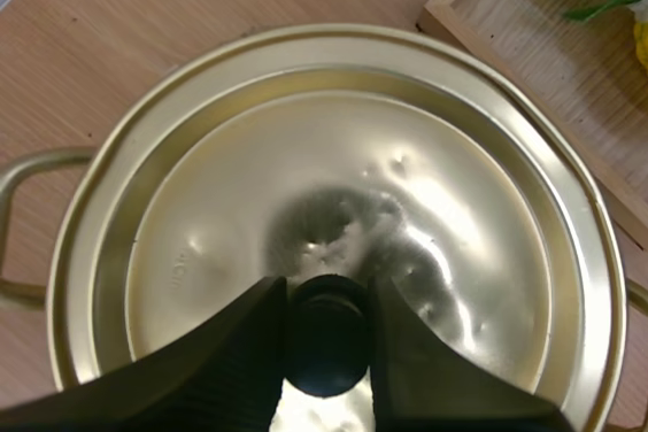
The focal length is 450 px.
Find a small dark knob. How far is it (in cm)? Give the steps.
Location: (328, 337)
Endpoints: (328, 275), (328, 396)
Size in the image = 396 - 275 = 121 px
Actual size ≈ 3.1 cm
Depth = focal length * actual size / size in the image = 450 * 3.1 / 121 = 11.5 cm
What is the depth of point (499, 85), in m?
0.135
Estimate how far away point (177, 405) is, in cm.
6.5
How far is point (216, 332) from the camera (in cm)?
8.9
